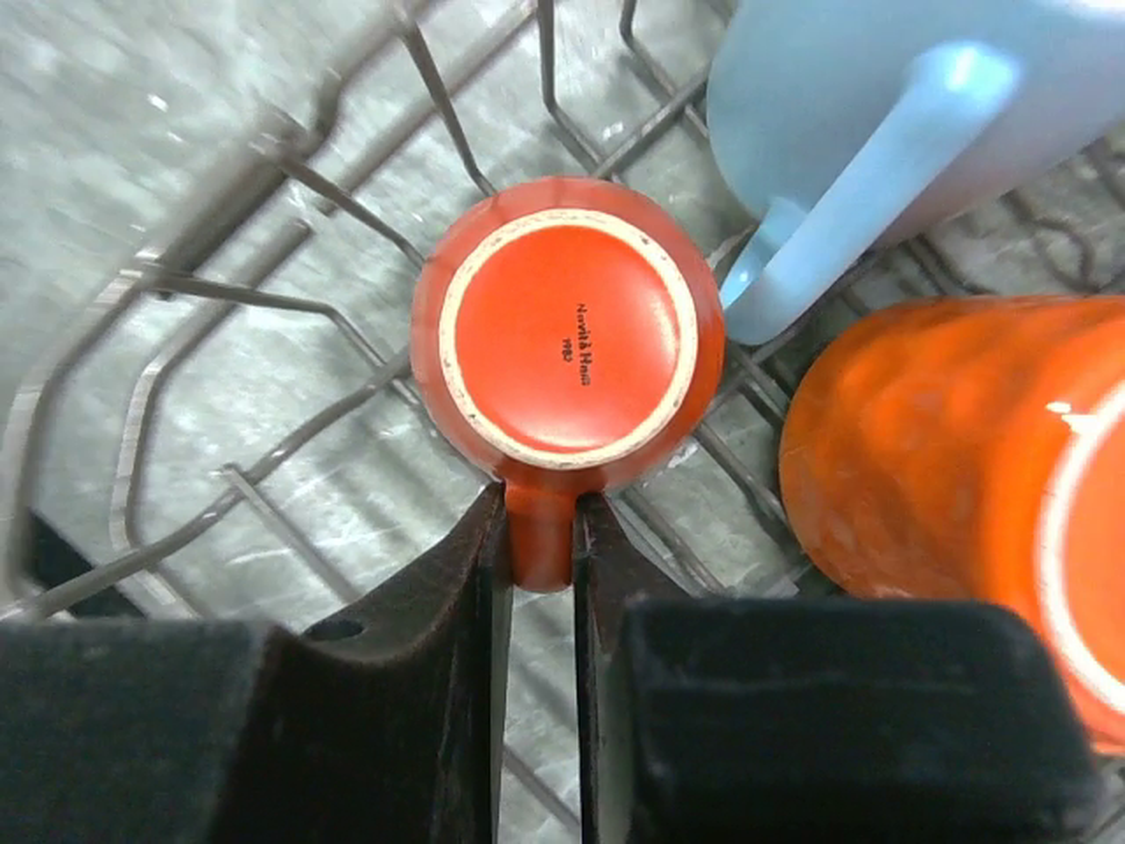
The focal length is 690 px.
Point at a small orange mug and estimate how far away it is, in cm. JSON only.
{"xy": [568, 320], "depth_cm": 10.0}
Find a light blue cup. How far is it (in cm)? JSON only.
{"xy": [865, 118], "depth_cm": 12.5}
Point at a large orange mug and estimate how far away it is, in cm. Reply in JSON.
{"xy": [955, 435], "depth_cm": 12.8}
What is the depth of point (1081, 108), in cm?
11.1
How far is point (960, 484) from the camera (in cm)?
12.3
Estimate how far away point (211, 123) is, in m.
0.203
